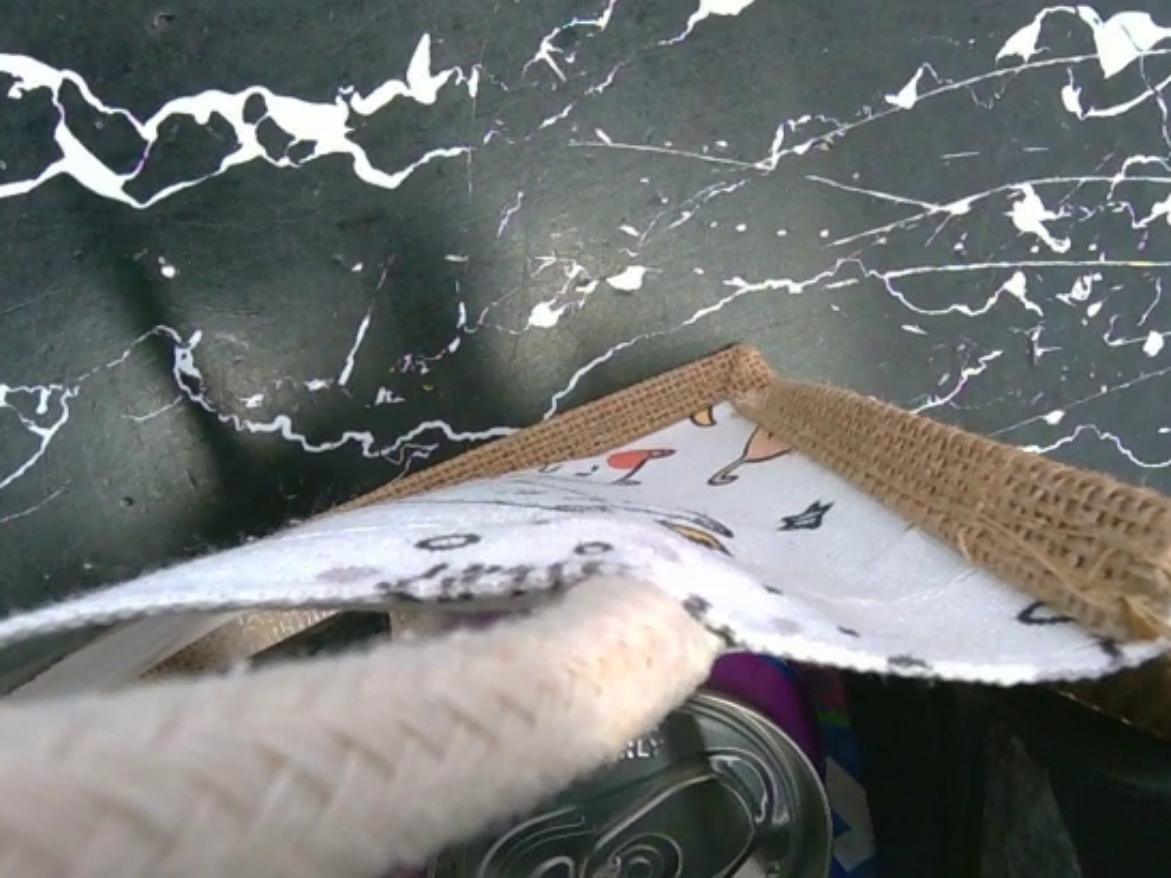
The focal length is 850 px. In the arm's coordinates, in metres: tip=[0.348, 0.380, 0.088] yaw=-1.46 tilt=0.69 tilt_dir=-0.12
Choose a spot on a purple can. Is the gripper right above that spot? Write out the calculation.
Purple can: pixel (630, 868)
Where the gripper would land: (617, 616)
Gap right in the picture: about -0.006 m
Gap up in the picture: about -0.018 m
Picture right, in the arm's axes = (cos(yaw), sin(yaw)) = (cos(-1.46), sin(-1.46)) = (0.111, -0.994)
Picture up, in the arm's axes = (-sin(yaw), cos(yaw)) = (0.994, 0.111)
Move = gap right * picture right + gap up * picture up = -0.006 * (0.111, -0.994) + (-0.018) * (0.994, 0.111) = (-0.019, 0.004) m
Target = tip + move = (0.348, 0.380) + (-0.019, 0.004) = (0.329, 0.384) m
Length of the move = sqrt((-0.019)^2 + 0.004^2) = 0.019 m
Lined up (within 0.02 m)? 0.019 < 0.02, so yes
